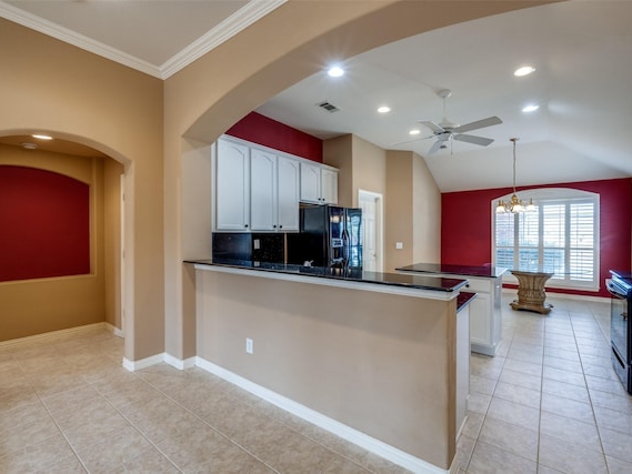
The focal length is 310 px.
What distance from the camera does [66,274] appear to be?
4.56m

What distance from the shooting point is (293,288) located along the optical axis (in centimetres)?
242

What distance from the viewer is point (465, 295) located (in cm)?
233

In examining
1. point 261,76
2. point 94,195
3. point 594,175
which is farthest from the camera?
point 594,175

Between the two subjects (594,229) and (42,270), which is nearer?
(42,270)

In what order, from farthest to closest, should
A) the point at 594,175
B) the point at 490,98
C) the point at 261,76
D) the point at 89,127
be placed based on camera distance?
the point at 594,175 > the point at 490,98 > the point at 89,127 > the point at 261,76

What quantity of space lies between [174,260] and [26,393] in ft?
5.23

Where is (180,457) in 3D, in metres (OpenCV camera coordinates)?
(-0.83, 1.36, 1.96)

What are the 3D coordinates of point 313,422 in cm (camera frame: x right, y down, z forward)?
(-1, 135, 228)

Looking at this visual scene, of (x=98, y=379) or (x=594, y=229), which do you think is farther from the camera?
(x=594, y=229)

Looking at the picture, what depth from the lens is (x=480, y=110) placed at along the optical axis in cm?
425

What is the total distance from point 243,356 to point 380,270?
3754 mm

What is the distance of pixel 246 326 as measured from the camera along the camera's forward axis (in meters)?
2.81

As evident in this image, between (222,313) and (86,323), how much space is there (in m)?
2.80

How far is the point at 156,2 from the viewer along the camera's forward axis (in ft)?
7.75

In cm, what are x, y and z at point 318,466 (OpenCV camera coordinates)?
(2, 137, 186)

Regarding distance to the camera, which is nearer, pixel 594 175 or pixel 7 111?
pixel 7 111

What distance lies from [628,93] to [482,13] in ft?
9.43

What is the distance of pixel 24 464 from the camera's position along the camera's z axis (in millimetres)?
1929

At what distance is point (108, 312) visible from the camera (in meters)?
4.62

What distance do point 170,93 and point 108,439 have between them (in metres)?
3.10

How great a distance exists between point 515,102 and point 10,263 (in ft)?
22.5

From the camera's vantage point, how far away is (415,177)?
21.1 feet
